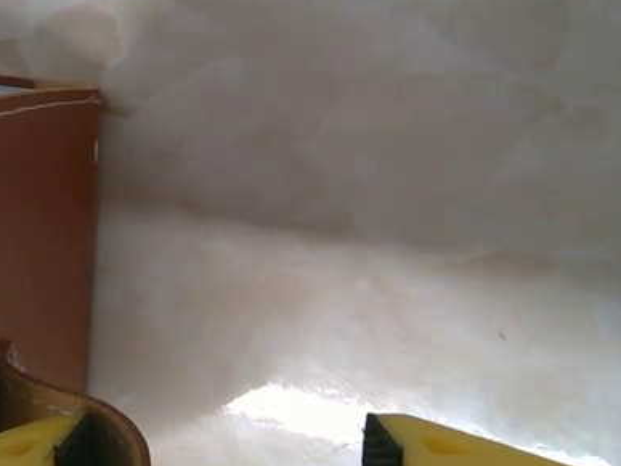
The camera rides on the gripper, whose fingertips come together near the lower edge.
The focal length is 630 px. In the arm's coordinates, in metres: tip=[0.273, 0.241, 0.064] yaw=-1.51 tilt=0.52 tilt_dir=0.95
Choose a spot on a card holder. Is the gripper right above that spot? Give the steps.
Card holder: pixel (18, 264)
Going straight down, the gripper lands at: (327, 334)
Error right in the image: about -0.049 m
Error up in the image: about 0.021 m
Image right, in the arm's axes = (cos(yaw), sin(yaw)) = (cos(-1.51), sin(-1.51)) = (0.061, -0.998)
Image up, in the arm's axes = (-sin(yaw), cos(yaw)) = (0.998, 0.061)
Move = error right * image right + error up * image up = -0.049 * (0.061, -0.998) + 0.021 * (0.998, 0.061) = (0.018, 0.050) m
Target = tip + move = (0.273, 0.241) + (0.018, 0.050) = (0.291, 0.291) m
Length of the move = sqrt(0.018^2 + 0.050^2) = 0.053 m
Lined up (within 0.02 m)? 0.053 >= 0.02, so no
